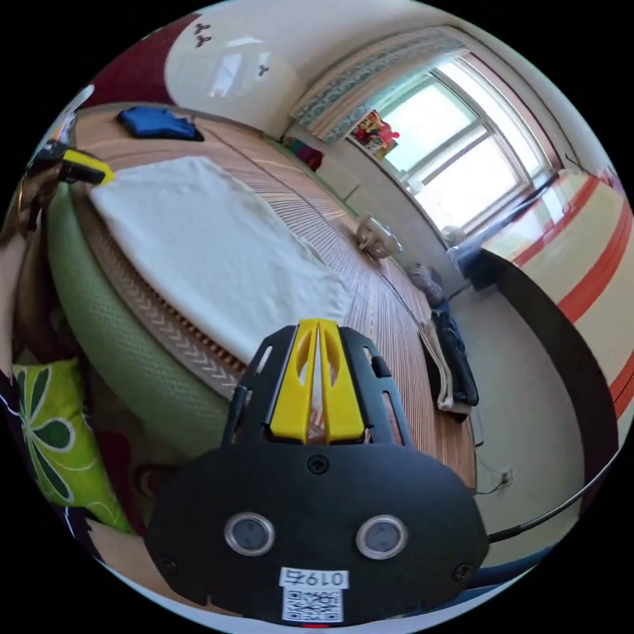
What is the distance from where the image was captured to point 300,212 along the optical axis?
79.4 centimetres

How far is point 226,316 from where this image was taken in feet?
1.023

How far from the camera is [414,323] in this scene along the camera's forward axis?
1163mm

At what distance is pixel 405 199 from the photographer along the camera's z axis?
78.75 inches

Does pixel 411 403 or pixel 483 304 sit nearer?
pixel 411 403

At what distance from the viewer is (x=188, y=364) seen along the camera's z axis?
0.750 ft

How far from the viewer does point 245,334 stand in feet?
1.044

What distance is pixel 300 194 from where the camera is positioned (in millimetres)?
1005

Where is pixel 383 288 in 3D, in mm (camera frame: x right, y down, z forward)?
(398, -204, 1061)

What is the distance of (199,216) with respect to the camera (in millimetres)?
366

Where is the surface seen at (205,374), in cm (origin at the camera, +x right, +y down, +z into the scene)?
(-16.5, 7.7, 23.7)

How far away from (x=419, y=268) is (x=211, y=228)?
98.29 inches

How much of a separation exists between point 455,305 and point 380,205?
6.299ft

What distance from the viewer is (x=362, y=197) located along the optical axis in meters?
2.115

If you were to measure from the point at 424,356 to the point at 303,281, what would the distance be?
2.834 ft

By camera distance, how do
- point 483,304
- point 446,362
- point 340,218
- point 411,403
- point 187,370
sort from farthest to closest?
point 483,304 > point 340,218 > point 446,362 > point 411,403 > point 187,370

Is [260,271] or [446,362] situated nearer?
[260,271]

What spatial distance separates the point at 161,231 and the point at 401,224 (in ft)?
8.802

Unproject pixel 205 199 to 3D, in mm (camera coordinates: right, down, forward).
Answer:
(-313, -343, 398)

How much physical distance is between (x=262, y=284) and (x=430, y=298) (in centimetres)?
237.5

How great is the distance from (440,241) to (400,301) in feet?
6.032

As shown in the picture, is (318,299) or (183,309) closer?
(183,309)

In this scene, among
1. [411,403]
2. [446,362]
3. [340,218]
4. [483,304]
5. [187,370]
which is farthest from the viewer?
[483,304]
